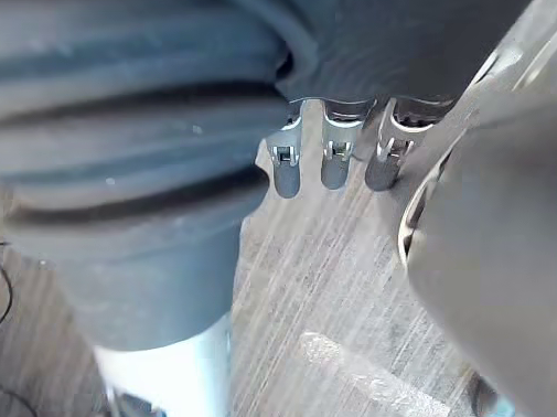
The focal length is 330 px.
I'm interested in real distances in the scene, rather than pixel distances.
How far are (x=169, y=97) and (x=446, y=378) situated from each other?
74.7 centimetres

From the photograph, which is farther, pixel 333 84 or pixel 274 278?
pixel 274 278

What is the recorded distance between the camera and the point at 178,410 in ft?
0.217

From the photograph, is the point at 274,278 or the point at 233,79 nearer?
the point at 233,79

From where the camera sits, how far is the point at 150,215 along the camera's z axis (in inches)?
2.07

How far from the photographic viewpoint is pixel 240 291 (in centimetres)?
65.9

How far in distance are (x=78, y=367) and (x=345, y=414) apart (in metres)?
0.631

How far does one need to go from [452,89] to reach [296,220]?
20.64 inches

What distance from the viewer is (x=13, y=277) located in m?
0.745

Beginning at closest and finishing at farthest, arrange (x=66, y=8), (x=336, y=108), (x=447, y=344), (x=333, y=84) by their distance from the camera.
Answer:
(x=66, y=8) → (x=333, y=84) → (x=336, y=108) → (x=447, y=344)

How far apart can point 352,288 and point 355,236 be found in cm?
10.1

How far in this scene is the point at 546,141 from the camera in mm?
144

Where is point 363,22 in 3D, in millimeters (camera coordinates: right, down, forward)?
(18, -39, 74)

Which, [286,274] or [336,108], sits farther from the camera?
[286,274]

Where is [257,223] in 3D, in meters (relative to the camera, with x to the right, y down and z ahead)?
(-0.040, 0.028, 0.630)

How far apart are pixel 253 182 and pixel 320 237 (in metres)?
0.556

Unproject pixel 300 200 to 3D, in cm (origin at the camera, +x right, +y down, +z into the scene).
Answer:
(4.0, -1.5, 61.2)

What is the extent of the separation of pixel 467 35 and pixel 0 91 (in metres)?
0.098

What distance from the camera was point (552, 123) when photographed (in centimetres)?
14.6

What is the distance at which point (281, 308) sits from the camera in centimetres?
65.3

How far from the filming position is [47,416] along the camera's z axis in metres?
0.799

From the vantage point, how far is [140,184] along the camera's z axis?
0.053 m

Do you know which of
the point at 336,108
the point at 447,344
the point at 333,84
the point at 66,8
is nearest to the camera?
the point at 66,8
